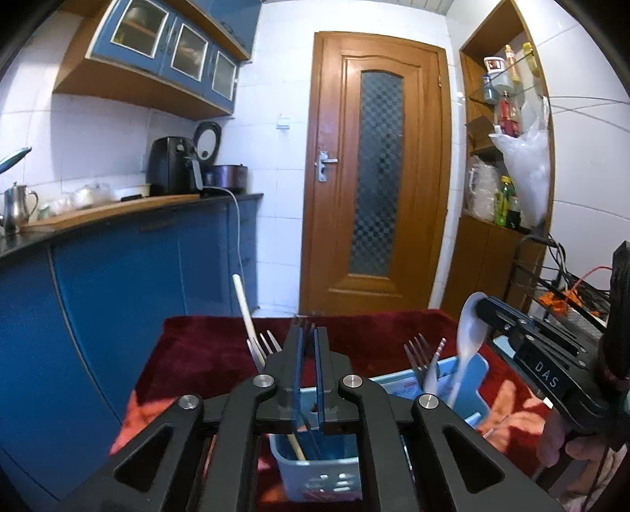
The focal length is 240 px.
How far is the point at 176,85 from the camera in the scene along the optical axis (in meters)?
0.713

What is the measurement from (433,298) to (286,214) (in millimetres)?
1086

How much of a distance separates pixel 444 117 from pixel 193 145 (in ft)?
4.630

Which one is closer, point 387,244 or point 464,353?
point 464,353

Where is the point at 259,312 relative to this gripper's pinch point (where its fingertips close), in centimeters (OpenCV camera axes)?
(-34.8, 25.9, 150.8)

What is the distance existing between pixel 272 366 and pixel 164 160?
109.8 centimetres

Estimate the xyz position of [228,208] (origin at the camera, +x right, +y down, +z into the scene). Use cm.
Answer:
(-38.1, -28.7, 107.3)

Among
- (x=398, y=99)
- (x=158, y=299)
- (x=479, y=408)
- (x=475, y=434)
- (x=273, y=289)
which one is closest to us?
(x=475, y=434)

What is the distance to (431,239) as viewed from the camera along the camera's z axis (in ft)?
4.410

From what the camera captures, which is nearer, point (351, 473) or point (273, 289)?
point (351, 473)

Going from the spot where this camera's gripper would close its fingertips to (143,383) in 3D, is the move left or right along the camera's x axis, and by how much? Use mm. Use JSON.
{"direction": "left", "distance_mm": 225}

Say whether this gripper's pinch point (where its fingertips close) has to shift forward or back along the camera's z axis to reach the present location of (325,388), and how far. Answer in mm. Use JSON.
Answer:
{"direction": "back", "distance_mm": 53}

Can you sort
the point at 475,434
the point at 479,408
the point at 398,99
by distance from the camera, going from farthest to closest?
the point at 398,99
the point at 479,408
the point at 475,434

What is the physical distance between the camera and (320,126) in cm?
122.1

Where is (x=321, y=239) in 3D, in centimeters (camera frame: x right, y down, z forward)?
(7.2, -17.9, 143.5)

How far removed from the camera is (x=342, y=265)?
1.472 m

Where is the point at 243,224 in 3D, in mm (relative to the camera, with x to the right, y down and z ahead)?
(-361, -247, 1286)

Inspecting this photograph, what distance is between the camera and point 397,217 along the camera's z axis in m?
1.341

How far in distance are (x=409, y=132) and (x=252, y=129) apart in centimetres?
94.6

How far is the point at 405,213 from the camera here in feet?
4.348

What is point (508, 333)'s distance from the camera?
0.129 m

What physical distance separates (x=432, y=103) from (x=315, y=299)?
4.820 feet

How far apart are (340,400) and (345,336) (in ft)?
1.137

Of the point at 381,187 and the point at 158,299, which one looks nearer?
the point at 158,299

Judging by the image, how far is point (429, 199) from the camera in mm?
1274

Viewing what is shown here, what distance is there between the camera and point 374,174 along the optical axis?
1.281 m

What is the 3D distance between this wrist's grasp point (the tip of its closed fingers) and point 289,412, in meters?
0.063
